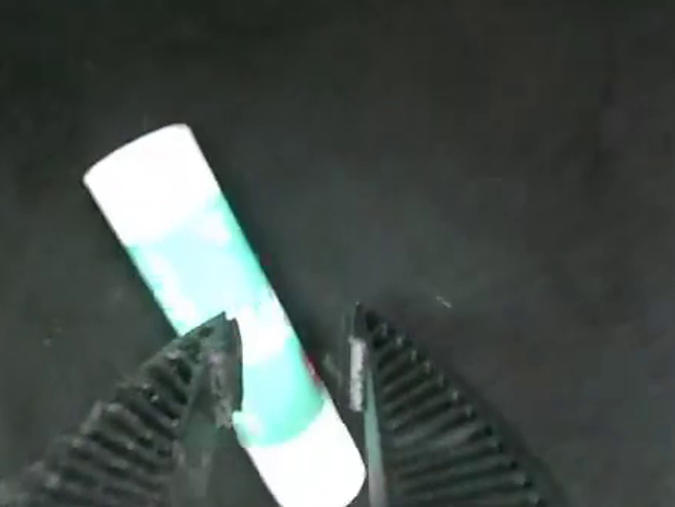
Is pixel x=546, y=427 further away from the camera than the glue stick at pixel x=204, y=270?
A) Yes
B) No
A

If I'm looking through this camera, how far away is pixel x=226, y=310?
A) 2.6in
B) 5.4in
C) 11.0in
B

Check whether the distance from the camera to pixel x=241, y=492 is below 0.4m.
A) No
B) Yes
B

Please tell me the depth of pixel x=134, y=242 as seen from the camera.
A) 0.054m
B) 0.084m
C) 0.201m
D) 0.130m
D

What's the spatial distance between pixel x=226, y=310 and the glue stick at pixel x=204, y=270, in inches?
0.4in

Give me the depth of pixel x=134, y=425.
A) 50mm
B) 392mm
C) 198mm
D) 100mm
D

